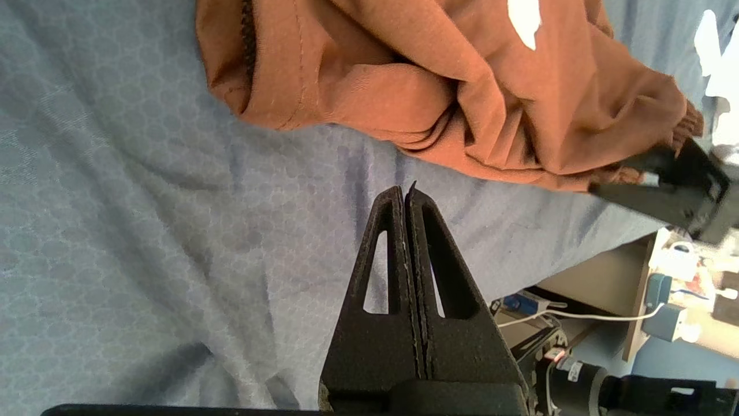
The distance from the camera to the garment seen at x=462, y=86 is 19.1 cm.
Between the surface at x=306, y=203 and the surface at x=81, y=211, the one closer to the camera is the surface at x=81, y=211.
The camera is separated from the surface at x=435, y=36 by 16.6 cm.
